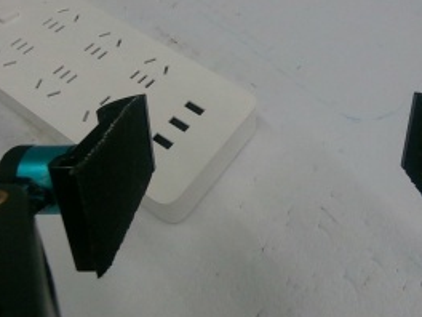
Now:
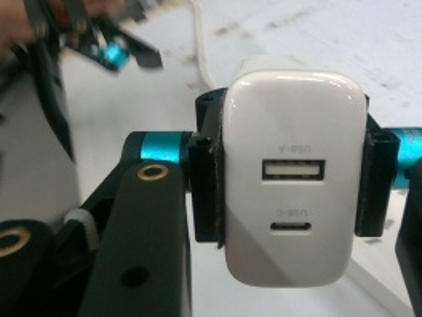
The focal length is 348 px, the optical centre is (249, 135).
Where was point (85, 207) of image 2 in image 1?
on the gripper
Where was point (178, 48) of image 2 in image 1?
out of view
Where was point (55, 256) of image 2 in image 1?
on the gripper
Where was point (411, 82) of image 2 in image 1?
out of view
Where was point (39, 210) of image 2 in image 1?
out of view
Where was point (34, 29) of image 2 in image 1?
out of view
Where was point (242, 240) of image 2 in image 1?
moved
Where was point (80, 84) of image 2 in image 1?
out of view
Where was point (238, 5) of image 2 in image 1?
out of view
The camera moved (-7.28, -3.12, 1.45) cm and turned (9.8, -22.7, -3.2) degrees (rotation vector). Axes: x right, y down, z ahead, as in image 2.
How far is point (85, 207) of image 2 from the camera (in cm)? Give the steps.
In image 1: it moves with the camera, so can't triangulate
Depth ≈ 7.7 cm
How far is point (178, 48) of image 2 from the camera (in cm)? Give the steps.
In image 1: out of view, so can't triangulate
Depth ≈ 45.4 cm
